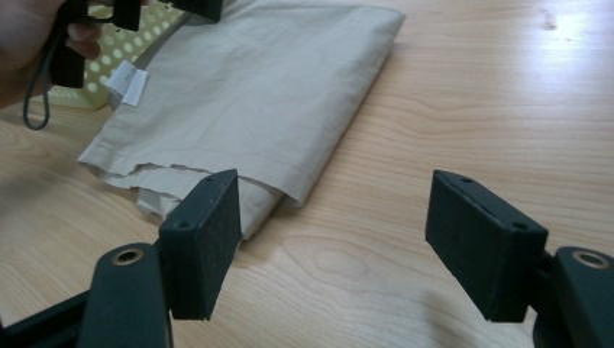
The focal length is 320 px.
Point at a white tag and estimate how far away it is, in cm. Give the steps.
Pixel: (126, 80)
Edge pixels: (120, 95), (135, 67)
Size in the image = sqrt((135 - 120)^2 + (95 - 67)^2) = 32 px
Actual size ≈ 2.6 cm
Depth = focal length * actual size / size in the image = 320 * 2.6 / 32 = 26.0 cm
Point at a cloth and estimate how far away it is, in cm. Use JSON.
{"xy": [261, 77], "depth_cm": 24.1}
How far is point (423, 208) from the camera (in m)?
0.150
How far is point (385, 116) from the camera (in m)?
0.207
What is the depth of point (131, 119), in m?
0.234
